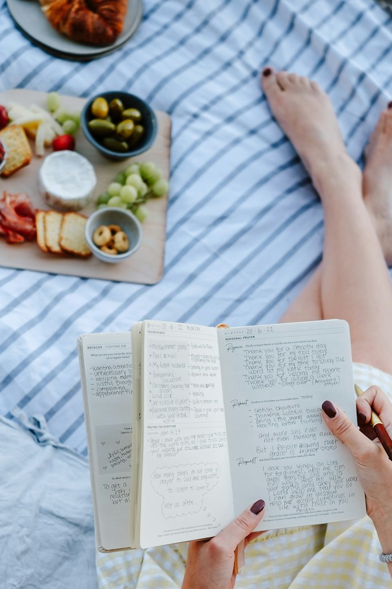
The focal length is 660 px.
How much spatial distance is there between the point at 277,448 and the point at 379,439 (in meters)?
0.13

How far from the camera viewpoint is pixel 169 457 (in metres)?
0.71

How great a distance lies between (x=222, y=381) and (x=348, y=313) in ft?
1.52

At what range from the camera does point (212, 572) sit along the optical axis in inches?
29.0

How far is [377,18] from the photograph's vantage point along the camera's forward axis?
152cm

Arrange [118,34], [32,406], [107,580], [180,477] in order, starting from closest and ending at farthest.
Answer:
1. [180,477]
2. [107,580]
3. [32,406]
4. [118,34]

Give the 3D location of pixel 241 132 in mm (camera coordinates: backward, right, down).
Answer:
(-1397, 97, -345)

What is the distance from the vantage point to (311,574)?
0.92m

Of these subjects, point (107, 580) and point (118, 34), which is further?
point (118, 34)

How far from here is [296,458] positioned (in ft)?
2.62

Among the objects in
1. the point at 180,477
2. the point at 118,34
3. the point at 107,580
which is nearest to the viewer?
the point at 180,477

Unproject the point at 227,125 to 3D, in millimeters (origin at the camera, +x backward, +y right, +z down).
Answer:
(-1387, 66, -358)

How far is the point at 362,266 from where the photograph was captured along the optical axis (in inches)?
47.5

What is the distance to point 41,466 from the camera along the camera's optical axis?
1.01 metres

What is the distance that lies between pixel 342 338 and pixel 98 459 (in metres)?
0.33

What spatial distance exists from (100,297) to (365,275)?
0.48 m

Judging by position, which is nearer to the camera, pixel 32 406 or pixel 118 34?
pixel 32 406

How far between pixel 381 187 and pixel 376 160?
6cm

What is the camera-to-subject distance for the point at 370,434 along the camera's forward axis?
2.83ft

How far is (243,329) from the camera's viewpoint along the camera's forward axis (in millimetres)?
789

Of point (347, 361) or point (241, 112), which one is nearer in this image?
point (347, 361)

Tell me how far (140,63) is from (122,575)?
0.99 metres

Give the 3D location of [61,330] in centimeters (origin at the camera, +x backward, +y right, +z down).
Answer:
(-116, -24, 6)
